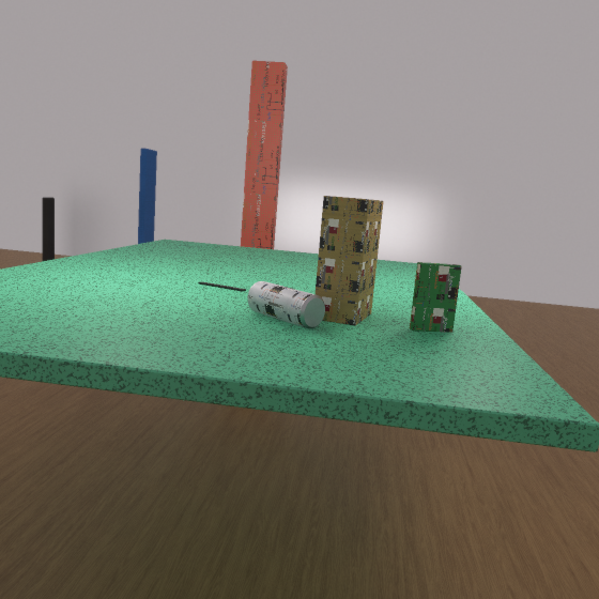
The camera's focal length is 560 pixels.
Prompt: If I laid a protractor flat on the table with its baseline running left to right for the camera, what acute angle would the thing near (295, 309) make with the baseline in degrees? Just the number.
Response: 47

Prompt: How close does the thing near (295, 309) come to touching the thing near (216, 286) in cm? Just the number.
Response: 17.5

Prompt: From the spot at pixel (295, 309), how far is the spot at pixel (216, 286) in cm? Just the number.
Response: 35.2

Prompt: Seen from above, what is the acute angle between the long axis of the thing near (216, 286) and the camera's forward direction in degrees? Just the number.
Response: 65

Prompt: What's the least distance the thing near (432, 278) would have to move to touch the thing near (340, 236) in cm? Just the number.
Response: 7.9

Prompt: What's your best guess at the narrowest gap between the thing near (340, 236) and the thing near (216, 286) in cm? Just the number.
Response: 19.9

